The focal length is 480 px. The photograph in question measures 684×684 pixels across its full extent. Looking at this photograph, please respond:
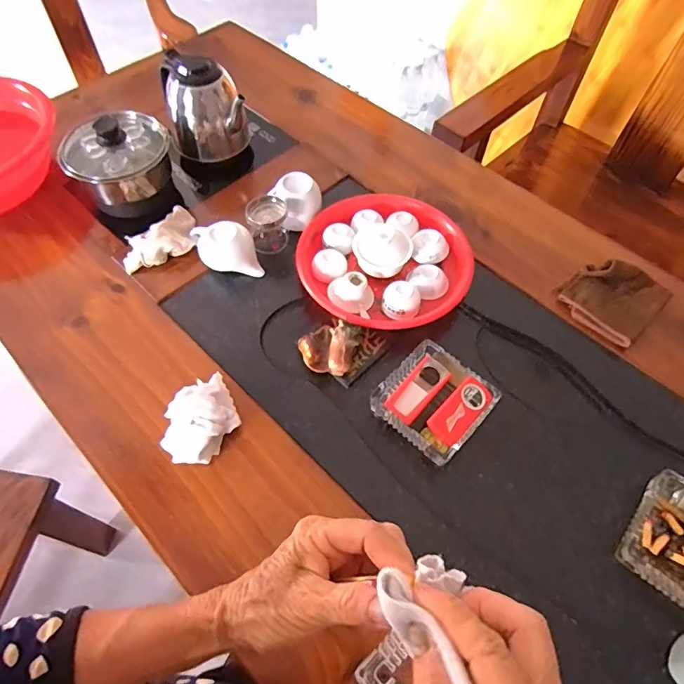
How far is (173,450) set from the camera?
1.813ft

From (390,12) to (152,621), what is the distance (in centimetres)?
241.4

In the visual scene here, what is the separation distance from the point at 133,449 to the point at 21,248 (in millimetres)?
460

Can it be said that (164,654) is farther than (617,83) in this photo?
No

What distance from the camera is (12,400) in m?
1.375

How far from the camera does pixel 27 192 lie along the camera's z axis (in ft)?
2.596

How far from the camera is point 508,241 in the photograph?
75.9 centimetres

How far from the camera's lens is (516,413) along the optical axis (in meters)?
0.622

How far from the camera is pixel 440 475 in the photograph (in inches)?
22.31

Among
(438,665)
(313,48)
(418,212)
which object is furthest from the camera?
(313,48)

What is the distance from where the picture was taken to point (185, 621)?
0.942 feet

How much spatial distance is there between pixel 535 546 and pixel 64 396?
588 millimetres

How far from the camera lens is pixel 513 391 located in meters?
0.639

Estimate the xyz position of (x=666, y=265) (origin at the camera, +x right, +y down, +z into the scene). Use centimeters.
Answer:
(89.2, -20.9, 130.4)

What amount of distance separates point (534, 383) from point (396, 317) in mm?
207

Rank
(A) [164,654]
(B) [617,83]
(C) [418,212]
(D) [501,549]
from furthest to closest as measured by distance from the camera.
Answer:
(B) [617,83] → (C) [418,212] → (D) [501,549] → (A) [164,654]

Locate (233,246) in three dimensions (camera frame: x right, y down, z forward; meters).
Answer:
(-0.157, -0.137, 0.686)

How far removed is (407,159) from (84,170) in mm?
550

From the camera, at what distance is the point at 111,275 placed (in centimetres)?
72.3

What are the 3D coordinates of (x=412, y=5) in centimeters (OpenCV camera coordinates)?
(30.1, -143.2, 202.5)

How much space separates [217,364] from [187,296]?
0.432ft

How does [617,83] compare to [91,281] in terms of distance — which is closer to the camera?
[91,281]

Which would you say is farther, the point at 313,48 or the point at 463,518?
the point at 313,48
